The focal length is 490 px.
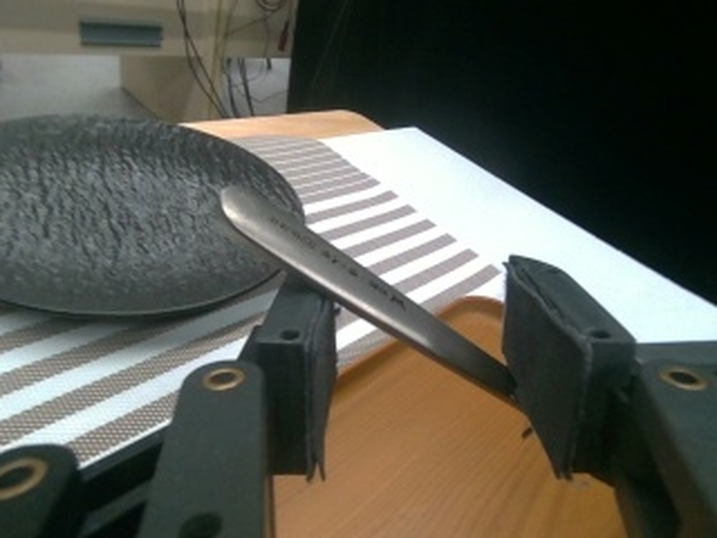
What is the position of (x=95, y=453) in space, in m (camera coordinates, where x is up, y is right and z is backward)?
(-0.071, -0.101, -0.189)

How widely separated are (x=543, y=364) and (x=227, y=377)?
0.179 feet

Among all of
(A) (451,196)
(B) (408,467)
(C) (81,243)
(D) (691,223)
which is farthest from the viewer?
(D) (691,223)

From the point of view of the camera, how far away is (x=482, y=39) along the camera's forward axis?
1123 millimetres

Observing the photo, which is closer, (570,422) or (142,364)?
(570,422)

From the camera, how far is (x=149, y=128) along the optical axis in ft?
1.169

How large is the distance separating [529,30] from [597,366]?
1124mm

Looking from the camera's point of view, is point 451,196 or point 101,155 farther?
point 451,196

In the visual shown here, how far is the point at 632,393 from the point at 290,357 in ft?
0.167

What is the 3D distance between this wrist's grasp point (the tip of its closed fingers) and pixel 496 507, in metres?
0.146

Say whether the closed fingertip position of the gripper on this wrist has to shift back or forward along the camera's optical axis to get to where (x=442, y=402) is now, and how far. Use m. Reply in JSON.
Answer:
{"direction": "forward", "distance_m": 0.138}

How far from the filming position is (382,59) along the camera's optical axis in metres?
1.392

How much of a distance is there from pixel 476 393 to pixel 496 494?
0.189 ft

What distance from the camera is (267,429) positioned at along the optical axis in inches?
2.69

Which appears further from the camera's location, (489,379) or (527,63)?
(527,63)

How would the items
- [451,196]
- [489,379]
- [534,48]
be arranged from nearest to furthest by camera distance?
[489,379]
[451,196]
[534,48]

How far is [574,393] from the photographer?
77 millimetres

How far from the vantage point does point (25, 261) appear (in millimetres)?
240

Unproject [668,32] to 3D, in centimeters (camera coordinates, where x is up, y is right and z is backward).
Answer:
(40.3, 52.9, -80.8)

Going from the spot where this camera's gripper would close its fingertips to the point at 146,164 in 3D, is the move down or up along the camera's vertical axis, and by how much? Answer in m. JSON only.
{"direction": "up", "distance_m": 0.079}

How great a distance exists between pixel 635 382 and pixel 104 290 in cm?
23.4

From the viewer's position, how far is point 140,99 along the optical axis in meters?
1.836

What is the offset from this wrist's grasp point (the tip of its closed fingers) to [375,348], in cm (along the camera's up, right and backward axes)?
(-3.5, -0.4, -14.3)

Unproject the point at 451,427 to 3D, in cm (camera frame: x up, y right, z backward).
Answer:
(-7.8, 4.6, -24.0)

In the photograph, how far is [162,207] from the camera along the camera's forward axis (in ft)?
1.015

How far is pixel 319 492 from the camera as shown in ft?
0.646

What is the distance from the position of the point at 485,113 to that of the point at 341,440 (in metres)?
1.087
